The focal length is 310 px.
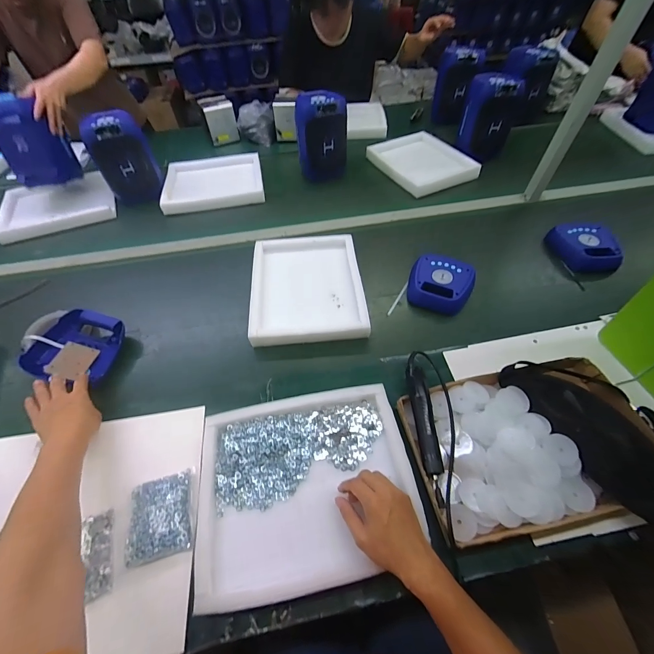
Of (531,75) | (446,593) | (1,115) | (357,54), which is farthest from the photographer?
(357,54)

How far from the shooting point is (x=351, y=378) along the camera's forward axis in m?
0.674

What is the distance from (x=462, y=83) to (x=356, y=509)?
1.484 metres

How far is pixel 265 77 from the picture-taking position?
225.5cm

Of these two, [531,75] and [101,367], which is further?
[531,75]

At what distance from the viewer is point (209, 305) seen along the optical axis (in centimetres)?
82.5

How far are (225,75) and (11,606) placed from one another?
274.8 centimetres

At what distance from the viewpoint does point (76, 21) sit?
3.418 ft

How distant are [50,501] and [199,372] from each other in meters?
0.319

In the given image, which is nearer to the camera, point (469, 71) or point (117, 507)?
point (117, 507)

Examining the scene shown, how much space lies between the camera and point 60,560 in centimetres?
35.1

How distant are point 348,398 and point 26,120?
48.51 inches

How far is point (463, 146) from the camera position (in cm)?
112.4

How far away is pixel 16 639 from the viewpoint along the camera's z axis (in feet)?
0.931

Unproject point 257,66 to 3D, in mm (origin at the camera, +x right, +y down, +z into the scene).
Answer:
(-487, -1827, 2180)

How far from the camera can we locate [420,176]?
1.016 m

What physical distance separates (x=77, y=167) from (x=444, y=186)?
125.3cm

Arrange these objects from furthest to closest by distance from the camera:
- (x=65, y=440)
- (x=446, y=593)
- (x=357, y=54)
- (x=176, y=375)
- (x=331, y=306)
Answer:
(x=357, y=54), (x=331, y=306), (x=176, y=375), (x=65, y=440), (x=446, y=593)

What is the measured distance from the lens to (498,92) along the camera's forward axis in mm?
999

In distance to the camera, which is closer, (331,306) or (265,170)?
(331,306)

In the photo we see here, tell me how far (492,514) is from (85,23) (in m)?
1.805

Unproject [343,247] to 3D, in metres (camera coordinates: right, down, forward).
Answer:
(0.047, -0.222, 0.872)

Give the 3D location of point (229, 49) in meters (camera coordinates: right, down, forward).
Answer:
(-0.638, -1.812, 2.031)
